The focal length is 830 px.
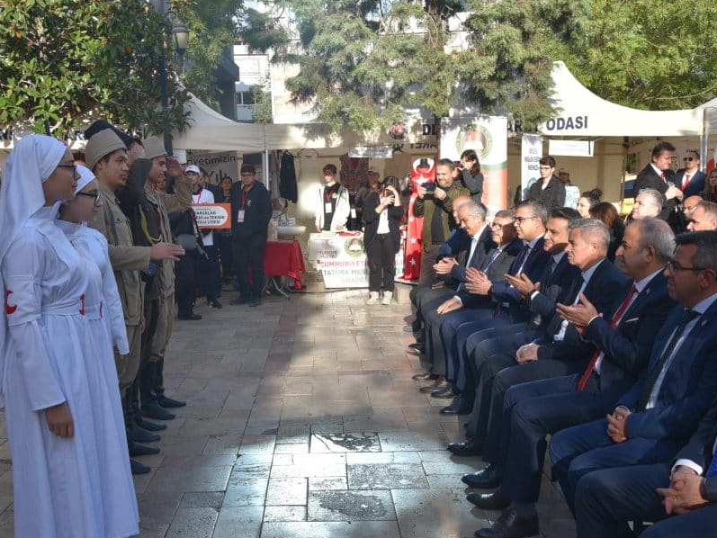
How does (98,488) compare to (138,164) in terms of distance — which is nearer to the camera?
(98,488)

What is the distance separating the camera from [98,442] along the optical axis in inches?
138

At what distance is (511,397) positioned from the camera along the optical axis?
4501 millimetres

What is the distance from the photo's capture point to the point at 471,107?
530 inches

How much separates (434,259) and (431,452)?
12.5ft

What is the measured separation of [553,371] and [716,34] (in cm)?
2209

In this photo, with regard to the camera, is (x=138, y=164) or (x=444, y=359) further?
(x=444, y=359)

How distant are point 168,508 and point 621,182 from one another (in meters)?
16.6

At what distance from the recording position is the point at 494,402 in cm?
484

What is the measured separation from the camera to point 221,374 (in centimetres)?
770

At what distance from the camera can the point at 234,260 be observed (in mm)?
12283

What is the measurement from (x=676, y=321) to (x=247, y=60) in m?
79.3

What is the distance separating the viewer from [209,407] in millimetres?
6547

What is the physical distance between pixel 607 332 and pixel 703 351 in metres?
0.73

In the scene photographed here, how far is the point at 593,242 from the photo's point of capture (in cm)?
467

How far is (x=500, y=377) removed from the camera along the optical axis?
483 centimetres

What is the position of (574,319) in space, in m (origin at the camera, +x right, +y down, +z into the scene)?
(1.06, 0.25, 4.11)

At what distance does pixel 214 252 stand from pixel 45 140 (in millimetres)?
9043

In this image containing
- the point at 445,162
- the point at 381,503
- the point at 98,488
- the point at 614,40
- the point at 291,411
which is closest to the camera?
the point at 98,488

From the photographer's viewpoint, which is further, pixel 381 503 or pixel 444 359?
pixel 444 359

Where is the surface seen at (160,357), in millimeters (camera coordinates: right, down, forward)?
(-1513, 677, 6270)

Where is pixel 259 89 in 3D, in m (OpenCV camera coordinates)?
(-6.68, -12.09, 55.79)

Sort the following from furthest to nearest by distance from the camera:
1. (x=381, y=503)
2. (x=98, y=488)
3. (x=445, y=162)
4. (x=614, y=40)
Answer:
(x=614, y=40) > (x=445, y=162) > (x=381, y=503) > (x=98, y=488)
